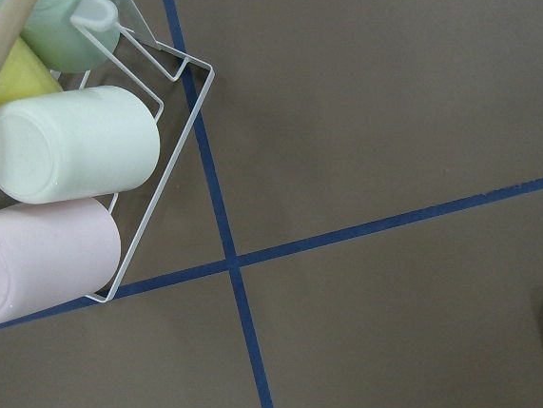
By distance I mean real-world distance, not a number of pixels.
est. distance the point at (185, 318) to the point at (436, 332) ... 220 millimeters
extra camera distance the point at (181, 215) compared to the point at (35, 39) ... 117 millimeters
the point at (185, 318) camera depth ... 389 millimeters
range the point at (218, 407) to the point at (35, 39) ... 315 millimeters
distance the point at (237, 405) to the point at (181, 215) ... 172 millimeters
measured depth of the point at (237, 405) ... 383 millimeters
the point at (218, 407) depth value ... 383 millimeters
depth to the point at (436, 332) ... 386 millimeters
